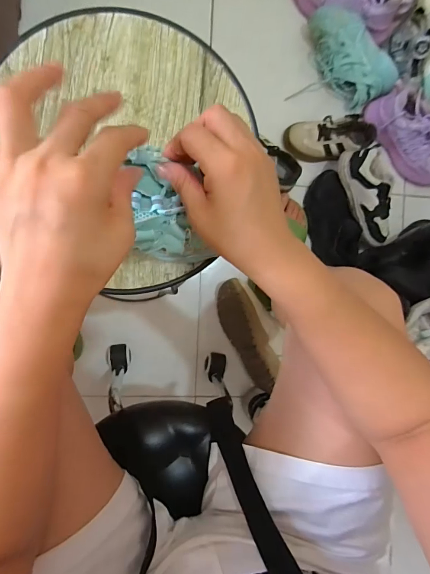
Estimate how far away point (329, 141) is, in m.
0.745
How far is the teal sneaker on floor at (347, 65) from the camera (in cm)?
77.3
